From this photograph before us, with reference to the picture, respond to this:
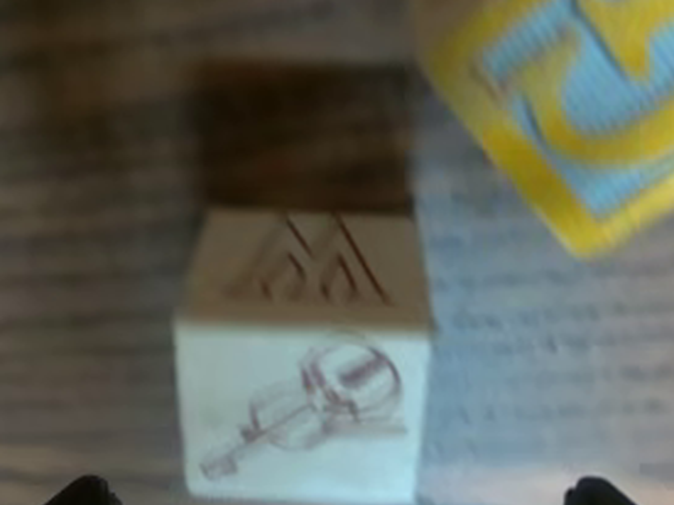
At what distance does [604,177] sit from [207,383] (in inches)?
2.00

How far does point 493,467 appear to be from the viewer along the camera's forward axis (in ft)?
0.467

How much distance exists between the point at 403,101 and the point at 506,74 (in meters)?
0.034

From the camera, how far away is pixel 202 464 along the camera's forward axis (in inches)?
4.03

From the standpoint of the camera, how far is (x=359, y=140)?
0.112m

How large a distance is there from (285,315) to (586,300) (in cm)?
5.4

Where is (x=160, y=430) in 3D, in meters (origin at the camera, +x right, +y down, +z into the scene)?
(-0.031, 0.031, 0.141)

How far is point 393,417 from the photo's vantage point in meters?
0.098

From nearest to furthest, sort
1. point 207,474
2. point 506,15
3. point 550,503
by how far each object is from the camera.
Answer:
point 506,15, point 207,474, point 550,503

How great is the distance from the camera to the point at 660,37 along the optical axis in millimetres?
73

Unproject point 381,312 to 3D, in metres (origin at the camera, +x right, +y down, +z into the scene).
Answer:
(0.005, 0.007, 0.095)

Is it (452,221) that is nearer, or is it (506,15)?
(506,15)

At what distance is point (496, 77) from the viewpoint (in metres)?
0.076

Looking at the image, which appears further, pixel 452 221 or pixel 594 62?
pixel 452 221

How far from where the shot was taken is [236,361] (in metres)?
0.094

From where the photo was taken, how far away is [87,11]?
0.341 feet

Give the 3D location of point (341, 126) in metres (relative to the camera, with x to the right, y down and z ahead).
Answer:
(0.001, -0.018, 0.111)

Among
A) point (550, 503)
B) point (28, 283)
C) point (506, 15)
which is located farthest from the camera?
point (550, 503)

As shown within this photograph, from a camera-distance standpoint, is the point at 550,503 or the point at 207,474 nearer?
the point at 207,474

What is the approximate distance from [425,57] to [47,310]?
0.266ft

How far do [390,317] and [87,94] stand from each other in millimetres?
53

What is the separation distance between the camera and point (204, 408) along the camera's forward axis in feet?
0.320

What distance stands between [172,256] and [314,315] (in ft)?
0.122
